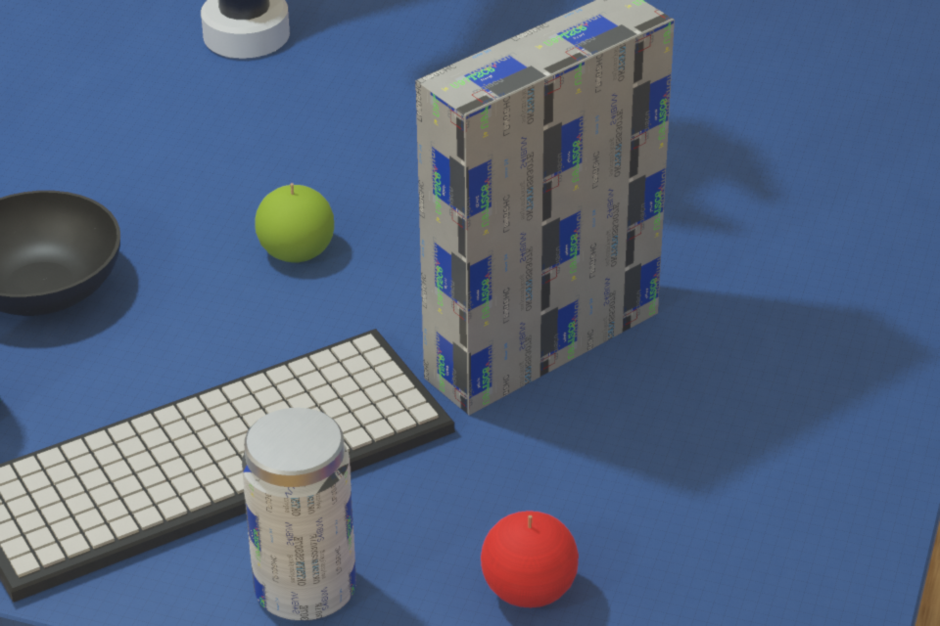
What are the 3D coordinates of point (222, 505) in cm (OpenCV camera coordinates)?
(-18.1, 14.1, 167.4)

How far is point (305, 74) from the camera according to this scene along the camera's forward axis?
7.017 ft

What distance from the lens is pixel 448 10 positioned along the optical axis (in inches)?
87.58

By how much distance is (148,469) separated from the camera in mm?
1703

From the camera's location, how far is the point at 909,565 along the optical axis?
1.639 m

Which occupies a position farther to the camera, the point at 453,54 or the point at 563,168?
the point at 453,54

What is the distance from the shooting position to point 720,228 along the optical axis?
195.0cm

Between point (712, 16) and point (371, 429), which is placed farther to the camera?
point (712, 16)

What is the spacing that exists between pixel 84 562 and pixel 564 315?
0.419 meters

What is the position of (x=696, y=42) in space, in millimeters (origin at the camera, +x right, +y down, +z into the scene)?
(216, -258, 2176)

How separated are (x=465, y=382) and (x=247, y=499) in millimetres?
259

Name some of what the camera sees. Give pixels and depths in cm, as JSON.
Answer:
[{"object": "jar", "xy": [299, 514], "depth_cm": 153.0}, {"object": "keyboard", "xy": [194, 461], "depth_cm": 170.6}]

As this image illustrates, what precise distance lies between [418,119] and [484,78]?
0.058 meters

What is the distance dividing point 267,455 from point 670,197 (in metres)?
0.589

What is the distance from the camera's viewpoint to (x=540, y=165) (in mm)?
1669

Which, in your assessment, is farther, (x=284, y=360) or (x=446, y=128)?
(x=284, y=360)

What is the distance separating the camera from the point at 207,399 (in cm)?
176.0

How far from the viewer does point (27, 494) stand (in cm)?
168.4
